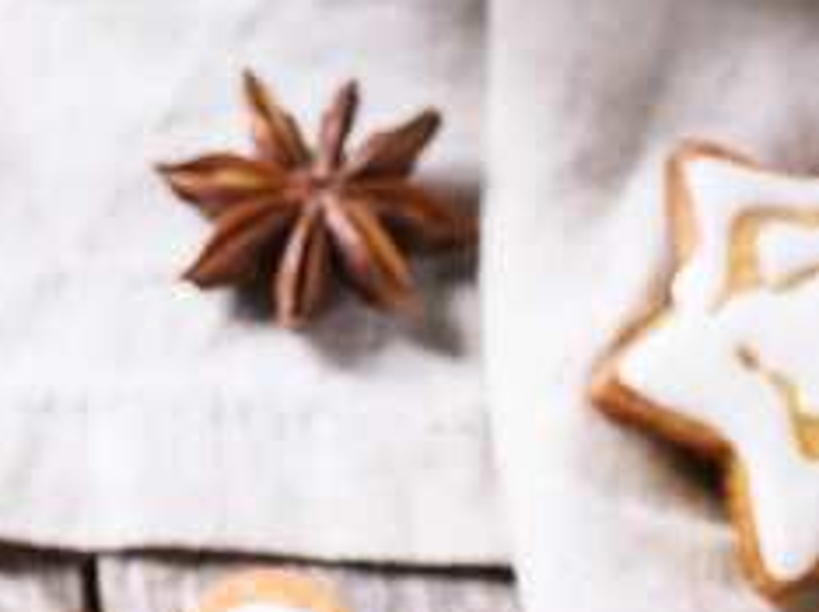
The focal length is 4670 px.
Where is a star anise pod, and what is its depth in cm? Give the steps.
Position in the image: (320, 208)
Endpoints: (162, 176), (474, 225)
Apparent size = √((474 − 162)² + (225 − 176)²) = 316 px
Real size ≈ 3.5 cm
Depth = focal length × real size / apparent size = 4670 × 3.5 / 316 = 51.7 cm
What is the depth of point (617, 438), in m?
0.503
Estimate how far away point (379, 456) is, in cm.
50.6
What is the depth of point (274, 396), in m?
0.508
